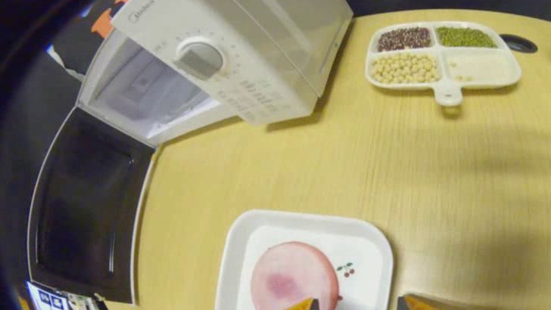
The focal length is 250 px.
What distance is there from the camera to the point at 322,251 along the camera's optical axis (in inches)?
6.33

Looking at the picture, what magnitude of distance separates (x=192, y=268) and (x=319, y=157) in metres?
0.21

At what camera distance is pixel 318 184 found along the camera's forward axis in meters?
0.20

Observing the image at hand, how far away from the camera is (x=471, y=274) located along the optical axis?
3.72 inches

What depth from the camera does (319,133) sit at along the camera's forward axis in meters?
0.24

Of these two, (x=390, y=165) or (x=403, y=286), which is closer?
(x=403, y=286)

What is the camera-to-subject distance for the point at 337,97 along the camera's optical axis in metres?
0.25

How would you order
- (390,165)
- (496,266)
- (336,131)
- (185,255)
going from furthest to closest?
1. (185,255)
2. (336,131)
3. (390,165)
4. (496,266)

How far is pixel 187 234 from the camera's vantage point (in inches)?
11.68

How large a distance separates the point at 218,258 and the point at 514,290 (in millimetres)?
272

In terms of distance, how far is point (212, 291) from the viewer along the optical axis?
22.3cm

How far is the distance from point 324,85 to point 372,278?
0.701ft

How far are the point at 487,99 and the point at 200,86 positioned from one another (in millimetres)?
256

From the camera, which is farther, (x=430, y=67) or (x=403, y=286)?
(x=430, y=67)

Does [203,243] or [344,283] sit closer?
[344,283]

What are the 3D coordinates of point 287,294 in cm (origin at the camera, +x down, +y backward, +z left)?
(11.5, -15.3, -0.3)

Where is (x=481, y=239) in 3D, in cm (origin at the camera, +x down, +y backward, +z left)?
(5.5, -10.2, -12.8)

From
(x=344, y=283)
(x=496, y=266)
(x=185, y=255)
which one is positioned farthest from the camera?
(x=185, y=255)

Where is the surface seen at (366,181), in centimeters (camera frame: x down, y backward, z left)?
(2.3, -17.7, -7.0)

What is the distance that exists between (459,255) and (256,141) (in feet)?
0.81

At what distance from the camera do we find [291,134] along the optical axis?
0.851 feet

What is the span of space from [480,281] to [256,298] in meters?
0.17

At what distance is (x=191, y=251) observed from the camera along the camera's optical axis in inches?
10.84
